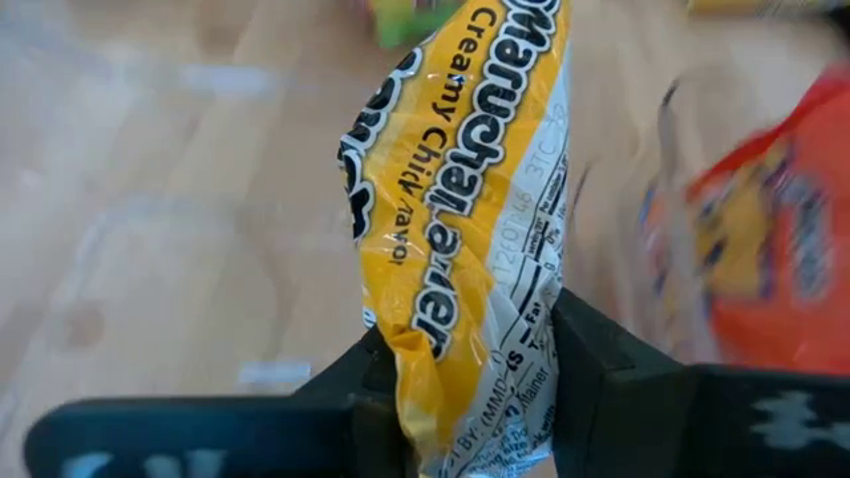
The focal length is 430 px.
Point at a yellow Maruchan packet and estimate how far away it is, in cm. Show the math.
Position in the image: (453, 157)
Edge pixels: (354, 235), (562, 239)
Size in pixels = sqrt((562 - 354)^2 + (239 - 235)^2) = 208 px
Real size: about 4.1 cm
Distance from the camera = focal length * real size / size in pixels = 430 * 4.1 / 208 = 8.5 cm
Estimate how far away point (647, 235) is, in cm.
25.1
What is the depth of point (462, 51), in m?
0.09
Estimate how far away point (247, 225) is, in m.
0.24
